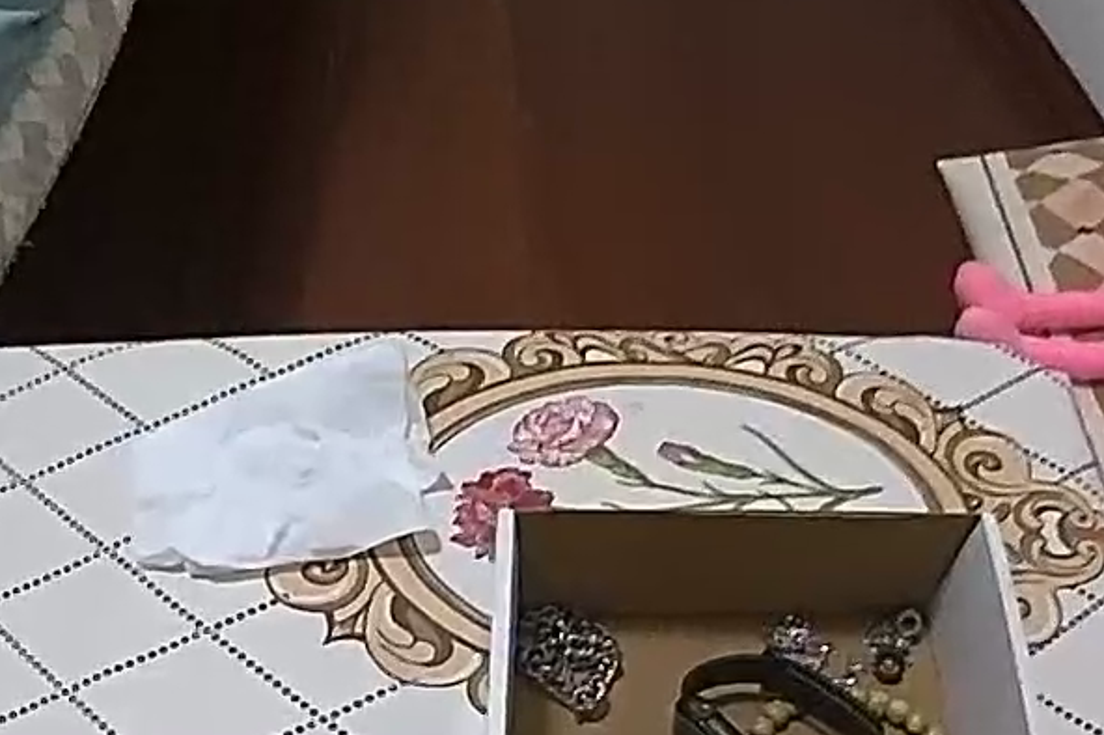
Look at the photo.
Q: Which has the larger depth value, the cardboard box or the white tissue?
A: The white tissue is deeper.
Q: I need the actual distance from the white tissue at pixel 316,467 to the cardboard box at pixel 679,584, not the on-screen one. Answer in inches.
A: I'd say 6.5 inches.
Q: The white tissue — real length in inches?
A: 5.2 inches.
